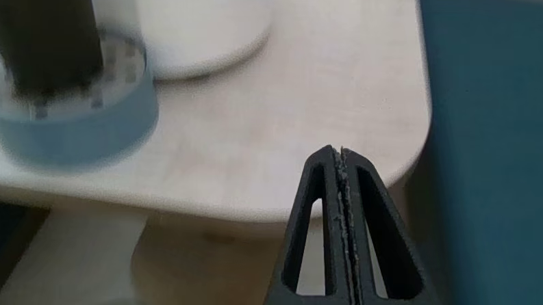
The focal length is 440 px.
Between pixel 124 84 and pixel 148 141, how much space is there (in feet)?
0.15

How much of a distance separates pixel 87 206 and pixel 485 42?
96.1cm

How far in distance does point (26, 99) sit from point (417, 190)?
72.1 cm

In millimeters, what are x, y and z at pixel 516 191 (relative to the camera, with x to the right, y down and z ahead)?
(388, 62, 667)

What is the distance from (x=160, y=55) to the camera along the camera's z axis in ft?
1.20

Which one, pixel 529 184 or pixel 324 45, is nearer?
pixel 324 45

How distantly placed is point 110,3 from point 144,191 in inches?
5.71

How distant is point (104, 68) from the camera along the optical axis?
1.074ft

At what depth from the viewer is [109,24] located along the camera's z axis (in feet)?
1.16

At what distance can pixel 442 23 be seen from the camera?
1051 mm

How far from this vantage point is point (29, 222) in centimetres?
102.8

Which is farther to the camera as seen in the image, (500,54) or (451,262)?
(500,54)

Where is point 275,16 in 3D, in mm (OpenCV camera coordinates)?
(5, -144, 482)

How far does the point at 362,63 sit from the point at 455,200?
0.37m

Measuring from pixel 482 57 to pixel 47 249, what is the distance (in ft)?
3.54

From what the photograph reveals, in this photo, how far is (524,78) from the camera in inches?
34.94

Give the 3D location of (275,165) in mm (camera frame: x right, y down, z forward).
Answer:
(3, 10, 314)

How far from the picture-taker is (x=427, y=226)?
0.75 metres

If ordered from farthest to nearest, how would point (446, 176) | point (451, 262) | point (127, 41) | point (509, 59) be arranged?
point (509, 59) → point (446, 176) → point (451, 262) → point (127, 41)

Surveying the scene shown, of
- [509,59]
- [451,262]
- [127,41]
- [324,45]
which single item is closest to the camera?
[127,41]

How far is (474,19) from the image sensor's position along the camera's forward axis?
1.06 meters

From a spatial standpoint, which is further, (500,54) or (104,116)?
(500,54)

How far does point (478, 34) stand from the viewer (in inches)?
39.92
